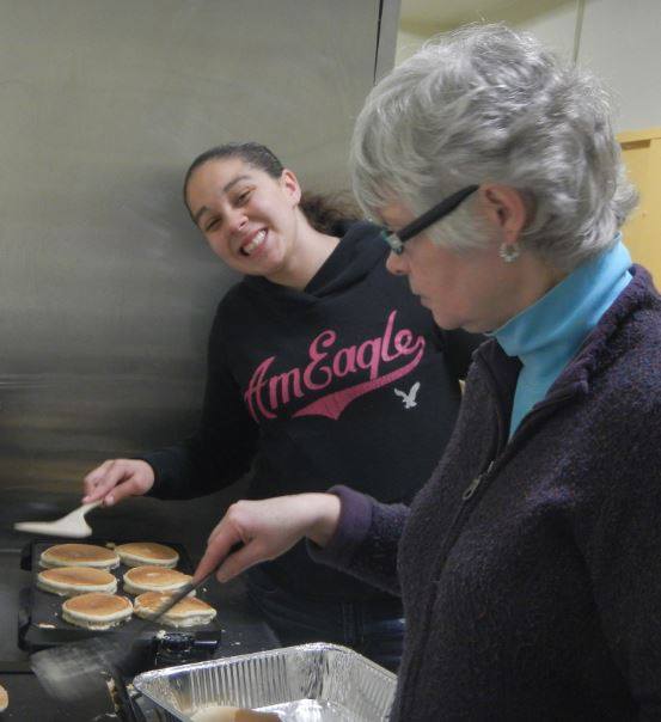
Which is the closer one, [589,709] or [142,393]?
[589,709]

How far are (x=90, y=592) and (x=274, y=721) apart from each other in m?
0.49

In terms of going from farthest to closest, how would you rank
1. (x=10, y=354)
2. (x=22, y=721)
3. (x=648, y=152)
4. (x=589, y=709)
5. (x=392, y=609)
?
1. (x=648, y=152)
2. (x=10, y=354)
3. (x=392, y=609)
4. (x=22, y=721)
5. (x=589, y=709)

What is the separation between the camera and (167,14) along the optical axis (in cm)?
163

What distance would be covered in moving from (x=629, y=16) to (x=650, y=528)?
9.94 feet

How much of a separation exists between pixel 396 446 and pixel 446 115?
749 millimetres

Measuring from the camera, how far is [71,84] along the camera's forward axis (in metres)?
1.60

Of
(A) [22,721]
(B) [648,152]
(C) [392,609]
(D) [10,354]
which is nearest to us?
(A) [22,721]

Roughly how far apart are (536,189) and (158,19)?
1.14m

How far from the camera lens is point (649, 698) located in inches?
23.6

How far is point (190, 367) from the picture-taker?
1.72 m

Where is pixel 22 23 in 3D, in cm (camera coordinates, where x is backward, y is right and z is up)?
(-156, -53, 58)

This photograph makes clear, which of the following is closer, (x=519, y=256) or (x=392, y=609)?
(x=519, y=256)

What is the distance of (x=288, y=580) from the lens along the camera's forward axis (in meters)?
1.42

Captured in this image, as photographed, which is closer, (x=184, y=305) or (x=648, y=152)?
(x=184, y=305)

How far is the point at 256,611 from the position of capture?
1443 millimetres

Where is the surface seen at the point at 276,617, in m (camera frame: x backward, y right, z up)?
(-1.42, -0.08, -0.40)

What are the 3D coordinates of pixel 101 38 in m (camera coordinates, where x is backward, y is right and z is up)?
(-1.60, -0.41, 0.57)

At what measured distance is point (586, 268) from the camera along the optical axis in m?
0.73

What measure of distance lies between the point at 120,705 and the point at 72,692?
0.06m

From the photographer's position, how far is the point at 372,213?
2.61 feet

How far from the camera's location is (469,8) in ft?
13.8

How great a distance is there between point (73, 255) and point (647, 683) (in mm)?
1306
